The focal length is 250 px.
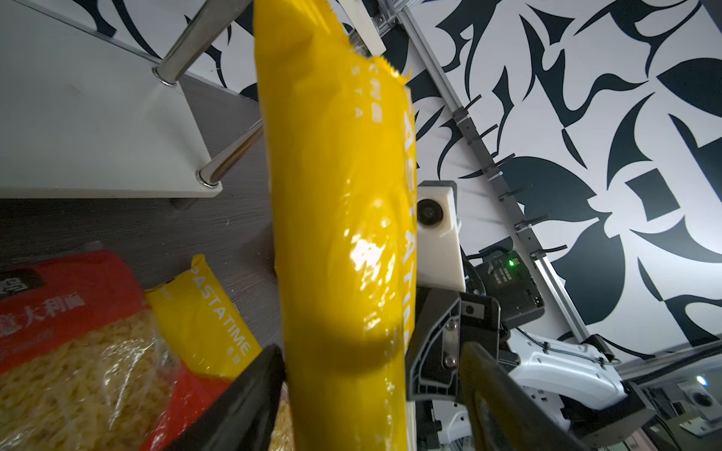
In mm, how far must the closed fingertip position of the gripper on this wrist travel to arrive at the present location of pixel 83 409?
241

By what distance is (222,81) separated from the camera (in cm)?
61.6

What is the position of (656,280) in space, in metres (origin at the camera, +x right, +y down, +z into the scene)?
(0.643, 0.134, 0.562)

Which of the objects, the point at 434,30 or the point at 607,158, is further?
the point at 434,30

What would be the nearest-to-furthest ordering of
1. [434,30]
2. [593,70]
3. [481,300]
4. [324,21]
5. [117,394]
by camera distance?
1. [324,21]
2. [481,300]
3. [117,394]
4. [593,70]
5. [434,30]

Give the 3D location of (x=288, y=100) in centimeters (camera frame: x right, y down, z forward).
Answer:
(-2.2, -3.0, 6.9)

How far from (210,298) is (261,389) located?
299mm

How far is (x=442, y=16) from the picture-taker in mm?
659

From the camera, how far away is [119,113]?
288mm

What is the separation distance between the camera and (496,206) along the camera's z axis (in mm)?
658

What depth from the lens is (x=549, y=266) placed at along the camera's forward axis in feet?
1.99

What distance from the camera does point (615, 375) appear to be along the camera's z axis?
325mm

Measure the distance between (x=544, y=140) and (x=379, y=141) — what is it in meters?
0.70

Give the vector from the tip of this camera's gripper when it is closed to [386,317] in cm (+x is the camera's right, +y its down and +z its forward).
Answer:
(0.6, -2.0, -1.4)

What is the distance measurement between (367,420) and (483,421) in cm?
3.7

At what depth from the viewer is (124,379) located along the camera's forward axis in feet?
0.69

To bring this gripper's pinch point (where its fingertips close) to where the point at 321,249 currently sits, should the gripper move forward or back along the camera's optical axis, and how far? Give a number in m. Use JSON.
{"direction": "back", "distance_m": 0.023}

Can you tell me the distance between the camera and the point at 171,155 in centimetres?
32.1

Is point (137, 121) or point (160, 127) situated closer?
point (137, 121)

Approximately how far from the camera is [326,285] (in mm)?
73

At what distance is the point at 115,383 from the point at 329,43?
11.50 inches

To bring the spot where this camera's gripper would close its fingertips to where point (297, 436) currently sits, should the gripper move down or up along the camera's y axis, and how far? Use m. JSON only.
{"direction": "down", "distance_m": 0.018}

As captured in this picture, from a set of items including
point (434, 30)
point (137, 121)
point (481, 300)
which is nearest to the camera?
point (481, 300)

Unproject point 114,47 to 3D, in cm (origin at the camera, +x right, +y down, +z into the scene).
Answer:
(-32.1, -20.0, 31.8)

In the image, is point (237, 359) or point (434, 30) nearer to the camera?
point (237, 359)

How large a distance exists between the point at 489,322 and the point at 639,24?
0.75 m

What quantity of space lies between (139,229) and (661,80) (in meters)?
0.97
